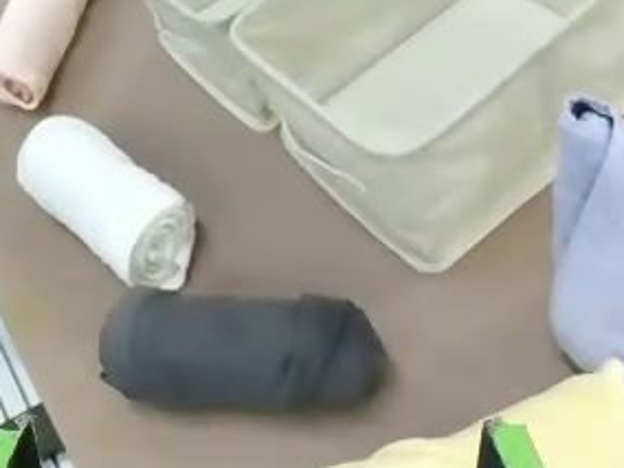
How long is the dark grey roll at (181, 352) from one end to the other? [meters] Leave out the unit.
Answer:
0.207
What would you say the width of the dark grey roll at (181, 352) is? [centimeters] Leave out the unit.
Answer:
7.8
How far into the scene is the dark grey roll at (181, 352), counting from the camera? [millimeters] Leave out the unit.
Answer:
554
